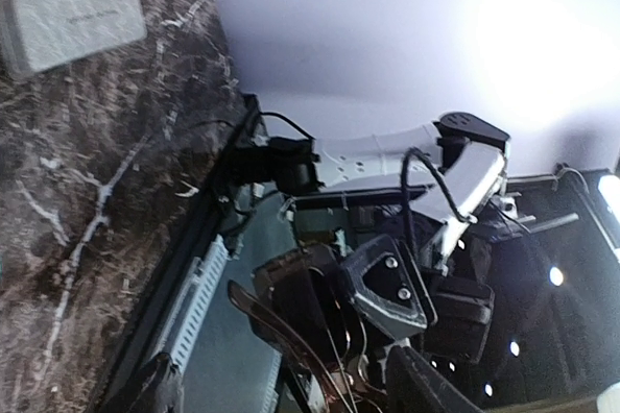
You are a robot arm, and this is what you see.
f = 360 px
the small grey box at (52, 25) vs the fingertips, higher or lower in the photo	higher
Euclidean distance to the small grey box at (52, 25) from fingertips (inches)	10.5
